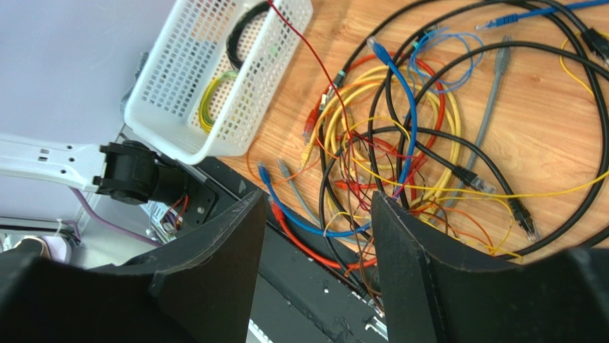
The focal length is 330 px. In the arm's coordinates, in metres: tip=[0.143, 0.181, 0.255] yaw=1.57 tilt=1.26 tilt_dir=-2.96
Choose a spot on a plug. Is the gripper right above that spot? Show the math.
Plug: pixel (597, 43)
Spot straight below the gripper: (431, 241)
Gap right in the image ~ 0.180 m
Gap up in the image ~ 0.176 m
Image right, in the arm's axes = (cos(yaw), sin(yaw)) = (cos(1.57), sin(1.57)) = (0.001, 1.000)
Image up, in the arm's axes = (-sin(yaw), cos(yaw)) = (-1.000, 0.001)
Move = gap right * image right + gap up * image up = 0.180 * (0.001, 1.000) + 0.176 * (-1.000, 0.001) = (-0.176, 0.180) m
New position = tip + move = (0.143, 0.181) + (-0.176, 0.180) = (-0.033, 0.361) m
Distance to move = sqrt((-0.176)**2 + 0.180**2) = 0.252 m
Lined up (within 0.02 m)? 0.252 >= 0.02, so no
